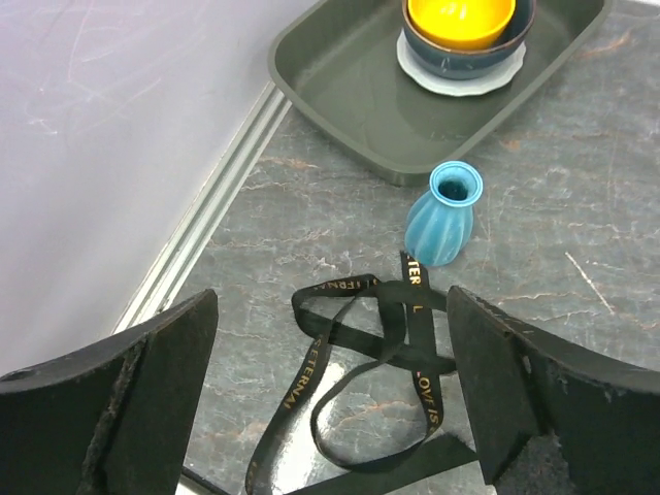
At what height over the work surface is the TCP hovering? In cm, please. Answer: ~24.7 centimeters
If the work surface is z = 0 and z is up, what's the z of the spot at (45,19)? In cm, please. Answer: ~21.4 centimeters
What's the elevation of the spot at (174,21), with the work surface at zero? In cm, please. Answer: ~13.7 centimeters
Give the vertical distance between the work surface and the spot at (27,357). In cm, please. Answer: ~4.9 centimeters
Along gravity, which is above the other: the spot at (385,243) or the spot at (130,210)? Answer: the spot at (130,210)
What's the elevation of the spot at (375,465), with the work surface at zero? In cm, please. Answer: ~0.0 centimeters
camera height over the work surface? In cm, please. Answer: ~39.2 centimeters
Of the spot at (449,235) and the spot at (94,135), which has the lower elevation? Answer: the spot at (449,235)
